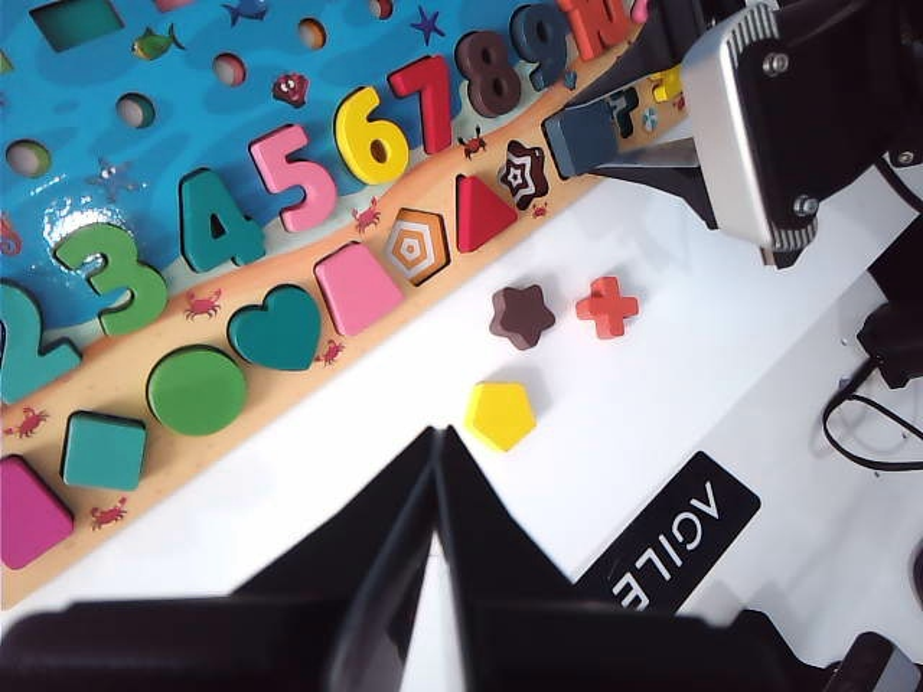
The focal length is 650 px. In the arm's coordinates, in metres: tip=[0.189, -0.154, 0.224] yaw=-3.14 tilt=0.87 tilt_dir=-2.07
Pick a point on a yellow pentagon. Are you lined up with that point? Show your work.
Yellow pentagon: pixel (498, 417)
Spot straight below the gripper: (291, 492)
Error right in the picture ~ 0.093 m
Error up in the picture ~ 0.035 m
Picture right, in the arm's axes = (cos(yaw), sin(yaw)) = (cos(-3.14), sin(-3.14)) = (-1.000, -0.002)
Picture up, in the arm's axes = (-sin(yaw), cos(yaw)) = (0.002, -1.000)
Move = error right * picture right + error up * picture up = 0.093 * (-1.000, -0.002) + 0.035 * (0.002, -1.000) = (-0.093, -0.035) m
New position = tip + move = (0.189, -0.154) + (-0.093, -0.035) = (0.096, -0.189) m
Length of the move = sqrt((-0.093)**2 + (-0.035)**2) = 0.099 m
Lined up (within 0.02 m)? 0.099 >= 0.02, so no
